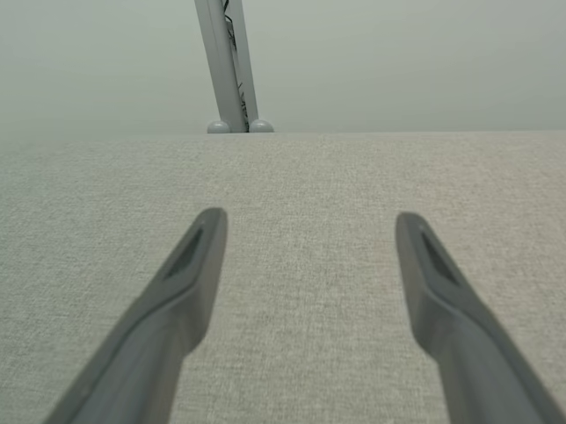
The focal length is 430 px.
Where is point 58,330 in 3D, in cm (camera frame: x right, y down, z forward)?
(-11.0, 5.8, 22.1)

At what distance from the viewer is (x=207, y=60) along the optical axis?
644 millimetres

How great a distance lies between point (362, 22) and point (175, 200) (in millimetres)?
408

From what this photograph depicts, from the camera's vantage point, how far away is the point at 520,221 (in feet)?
0.820

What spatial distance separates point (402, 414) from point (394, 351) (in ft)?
0.093

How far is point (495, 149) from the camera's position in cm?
33.5

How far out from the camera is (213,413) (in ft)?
0.584

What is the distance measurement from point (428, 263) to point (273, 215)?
19.7cm

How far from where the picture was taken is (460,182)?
0.292 metres

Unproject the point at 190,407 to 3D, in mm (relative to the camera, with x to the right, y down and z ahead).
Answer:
(-38, 80, 181)

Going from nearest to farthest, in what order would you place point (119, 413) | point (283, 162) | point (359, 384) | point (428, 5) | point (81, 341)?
point (119, 413) < point (359, 384) < point (81, 341) < point (283, 162) < point (428, 5)

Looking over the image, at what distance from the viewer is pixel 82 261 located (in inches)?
10.34

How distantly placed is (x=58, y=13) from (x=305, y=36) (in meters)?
0.359

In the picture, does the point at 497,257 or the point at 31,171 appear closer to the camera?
the point at 497,257

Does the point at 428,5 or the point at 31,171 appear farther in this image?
the point at 428,5

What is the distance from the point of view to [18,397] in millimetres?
194

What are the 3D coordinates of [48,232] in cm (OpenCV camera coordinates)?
(-15.3, 1.3, 29.2)

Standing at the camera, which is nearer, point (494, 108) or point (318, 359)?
point (318, 359)

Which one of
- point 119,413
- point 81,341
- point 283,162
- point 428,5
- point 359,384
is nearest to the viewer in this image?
point 119,413

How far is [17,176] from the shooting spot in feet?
1.218

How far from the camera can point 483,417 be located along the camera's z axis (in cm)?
6.1

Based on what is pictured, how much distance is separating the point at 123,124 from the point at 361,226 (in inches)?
22.88

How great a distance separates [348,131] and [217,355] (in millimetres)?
529
